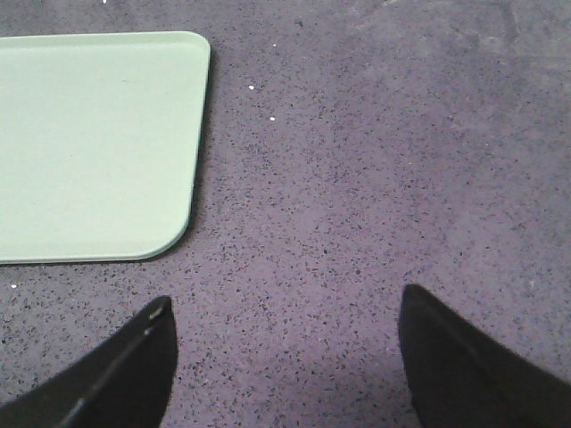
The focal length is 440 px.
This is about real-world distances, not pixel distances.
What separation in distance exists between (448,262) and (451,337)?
9.24 inches

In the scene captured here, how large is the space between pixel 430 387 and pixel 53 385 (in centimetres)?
7.4

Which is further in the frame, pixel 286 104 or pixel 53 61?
pixel 53 61

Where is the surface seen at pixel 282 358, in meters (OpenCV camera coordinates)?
(0.000, 0.095, 0.270)

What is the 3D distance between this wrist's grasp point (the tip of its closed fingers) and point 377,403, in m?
0.168

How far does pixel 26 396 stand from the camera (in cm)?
7.2

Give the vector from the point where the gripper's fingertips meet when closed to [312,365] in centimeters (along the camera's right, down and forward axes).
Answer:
(1.5, 6.6, 15.1)

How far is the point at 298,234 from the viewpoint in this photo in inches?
12.68

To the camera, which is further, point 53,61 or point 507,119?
point 53,61

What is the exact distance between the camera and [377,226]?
32.5 centimetres

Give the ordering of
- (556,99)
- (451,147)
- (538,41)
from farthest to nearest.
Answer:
(538,41), (556,99), (451,147)

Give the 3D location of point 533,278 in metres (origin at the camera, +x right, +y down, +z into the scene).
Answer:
(0.168, 0.050, 0.296)

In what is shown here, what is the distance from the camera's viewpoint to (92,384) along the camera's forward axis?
2.90 inches

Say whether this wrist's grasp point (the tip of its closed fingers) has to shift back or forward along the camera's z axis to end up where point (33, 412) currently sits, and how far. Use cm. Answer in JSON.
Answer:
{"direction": "back", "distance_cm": 5.1}

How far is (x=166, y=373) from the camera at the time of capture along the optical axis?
0.335 feet

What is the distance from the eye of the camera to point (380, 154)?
366mm

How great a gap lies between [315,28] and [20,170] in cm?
31.9

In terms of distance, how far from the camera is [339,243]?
0.316 metres

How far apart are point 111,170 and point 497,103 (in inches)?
13.42

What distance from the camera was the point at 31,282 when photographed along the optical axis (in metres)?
0.305

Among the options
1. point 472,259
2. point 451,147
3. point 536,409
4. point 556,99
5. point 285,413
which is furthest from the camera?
point 556,99

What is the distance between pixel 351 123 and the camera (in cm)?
38.9

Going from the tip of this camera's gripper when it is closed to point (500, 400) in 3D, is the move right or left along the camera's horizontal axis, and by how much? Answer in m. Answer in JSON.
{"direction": "right", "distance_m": 0.029}

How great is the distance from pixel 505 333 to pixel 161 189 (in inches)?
10.29

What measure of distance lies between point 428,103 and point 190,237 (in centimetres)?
24.4

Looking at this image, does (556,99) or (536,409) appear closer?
(536,409)

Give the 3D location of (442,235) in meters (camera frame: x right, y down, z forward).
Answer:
(0.115, 0.023, 0.318)
